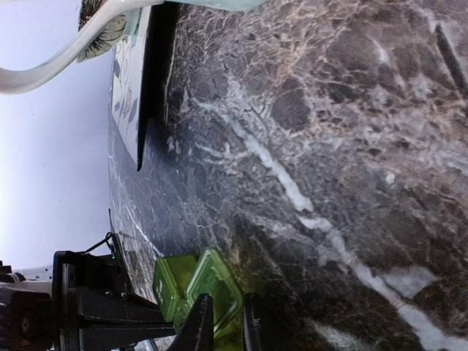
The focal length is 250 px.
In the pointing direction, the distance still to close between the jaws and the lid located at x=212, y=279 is 0.8 centimetres.
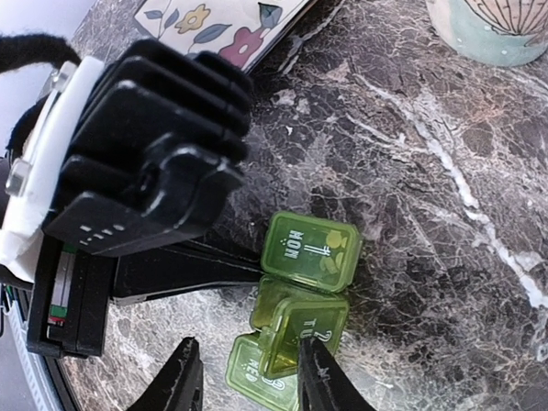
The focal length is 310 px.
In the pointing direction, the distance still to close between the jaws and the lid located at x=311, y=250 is 4.2 centimetres.
